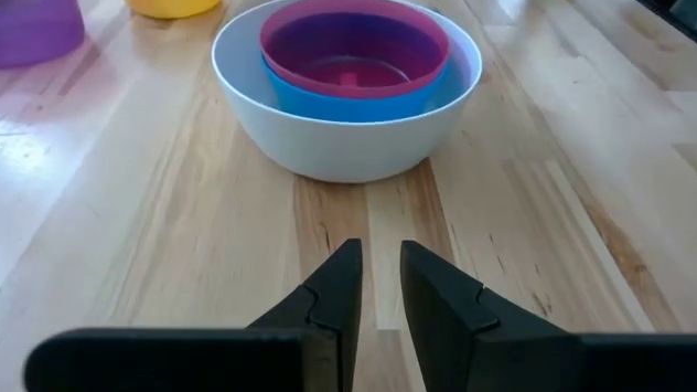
3D dist the surface at x=548, y=242 to the surface at x=100, y=95 ... 12.9 inches
sensor-to-surface at x=472, y=25 distance ... 14.8 inches
the surface at x=151, y=77 range from camera ... 11.5 inches
the surface at x=309, y=128 depth value ... 6.7 inches
depth at the surface at x=548, y=242 ... 7.7 inches
lens-to-surface at x=9, y=119 distance ... 9.9 inches
